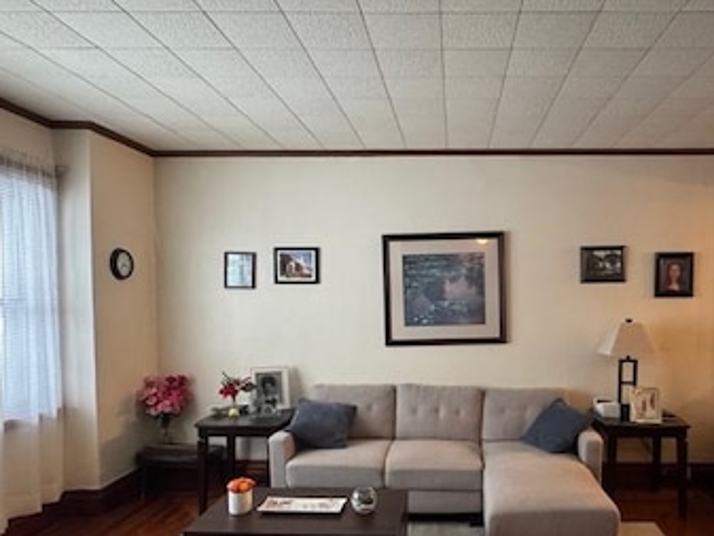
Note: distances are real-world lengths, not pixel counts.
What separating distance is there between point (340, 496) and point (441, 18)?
7.64 ft

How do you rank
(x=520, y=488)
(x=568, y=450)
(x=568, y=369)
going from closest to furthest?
(x=520, y=488) < (x=568, y=450) < (x=568, y=369)

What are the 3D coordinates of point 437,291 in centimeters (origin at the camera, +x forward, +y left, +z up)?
(453, -68, -20)

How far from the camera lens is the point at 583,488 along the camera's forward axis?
2.86m

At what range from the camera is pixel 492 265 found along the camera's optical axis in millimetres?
4438

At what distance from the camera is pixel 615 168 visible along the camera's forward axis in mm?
4319

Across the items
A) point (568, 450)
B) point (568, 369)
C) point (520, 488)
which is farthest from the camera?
point (568, 369)

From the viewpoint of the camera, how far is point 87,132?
14.1 ft

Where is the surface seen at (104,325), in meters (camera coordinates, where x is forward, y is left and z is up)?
(4.34, 1.71, -0.43)

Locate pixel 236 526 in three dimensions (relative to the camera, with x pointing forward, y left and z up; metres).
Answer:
(2.67, 0.54, -1.20)

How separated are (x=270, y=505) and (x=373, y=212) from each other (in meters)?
2.49

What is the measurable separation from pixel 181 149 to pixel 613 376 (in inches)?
152

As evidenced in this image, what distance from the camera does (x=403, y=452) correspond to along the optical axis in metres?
3.78

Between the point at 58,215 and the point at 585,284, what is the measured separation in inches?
151

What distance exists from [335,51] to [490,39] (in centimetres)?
73

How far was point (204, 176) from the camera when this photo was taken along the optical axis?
16.2ft

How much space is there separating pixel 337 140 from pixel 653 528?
3.49m

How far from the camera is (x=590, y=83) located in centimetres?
302

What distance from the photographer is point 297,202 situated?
15.7 feet

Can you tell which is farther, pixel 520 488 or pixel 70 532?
pixel 70 532

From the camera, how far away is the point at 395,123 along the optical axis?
3953 mm

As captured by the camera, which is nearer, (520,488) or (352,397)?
(520,488)
